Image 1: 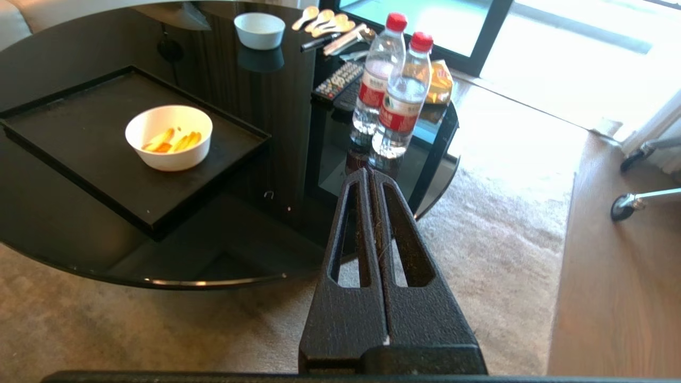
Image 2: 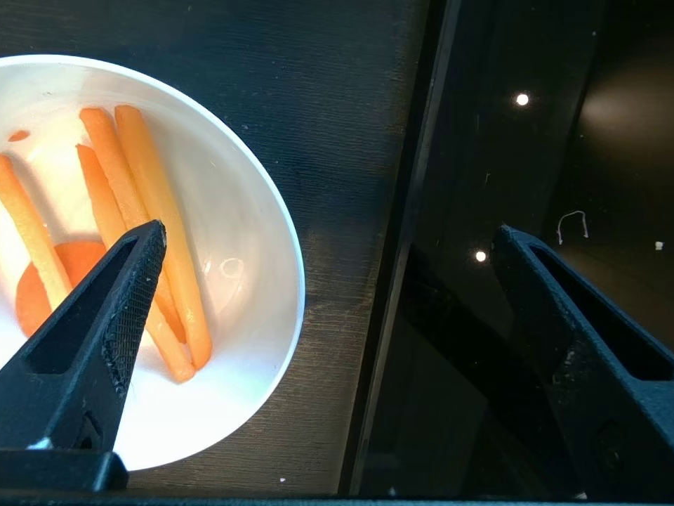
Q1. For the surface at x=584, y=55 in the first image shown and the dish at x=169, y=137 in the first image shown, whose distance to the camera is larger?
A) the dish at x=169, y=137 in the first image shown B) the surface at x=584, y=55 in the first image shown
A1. B

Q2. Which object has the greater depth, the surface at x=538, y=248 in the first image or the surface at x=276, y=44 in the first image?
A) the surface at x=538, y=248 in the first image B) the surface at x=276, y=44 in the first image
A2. A

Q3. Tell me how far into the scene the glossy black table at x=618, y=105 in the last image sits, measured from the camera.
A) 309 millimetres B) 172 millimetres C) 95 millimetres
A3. B

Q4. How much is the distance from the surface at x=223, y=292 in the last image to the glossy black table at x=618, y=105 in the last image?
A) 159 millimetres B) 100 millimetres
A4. A

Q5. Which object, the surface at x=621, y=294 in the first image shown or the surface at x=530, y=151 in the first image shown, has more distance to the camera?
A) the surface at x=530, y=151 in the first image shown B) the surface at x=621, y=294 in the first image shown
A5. A

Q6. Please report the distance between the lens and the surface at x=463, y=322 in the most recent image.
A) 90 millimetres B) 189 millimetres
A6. B

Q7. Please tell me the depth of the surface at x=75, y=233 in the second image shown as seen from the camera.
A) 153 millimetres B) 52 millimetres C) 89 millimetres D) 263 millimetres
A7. A

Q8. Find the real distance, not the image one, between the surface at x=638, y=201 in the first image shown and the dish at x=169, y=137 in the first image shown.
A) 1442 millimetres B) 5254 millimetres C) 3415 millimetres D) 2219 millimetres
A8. A

